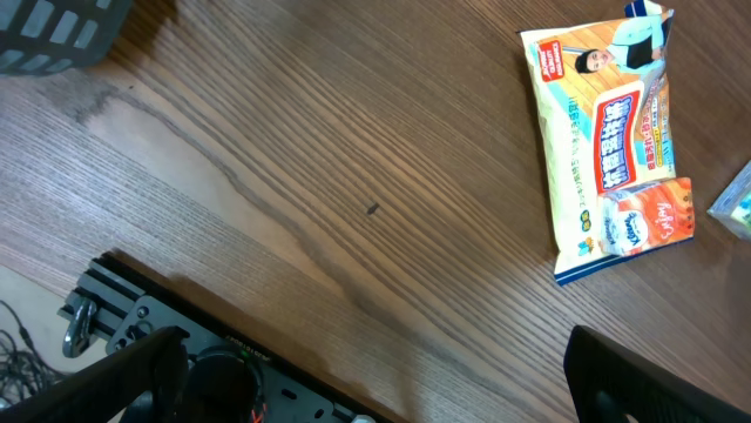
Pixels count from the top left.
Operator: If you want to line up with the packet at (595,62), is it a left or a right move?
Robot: right
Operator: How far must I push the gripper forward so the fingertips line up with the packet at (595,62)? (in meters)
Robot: 0.237 meters
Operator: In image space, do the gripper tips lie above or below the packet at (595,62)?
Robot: below
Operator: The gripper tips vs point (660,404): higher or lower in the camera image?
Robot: higher
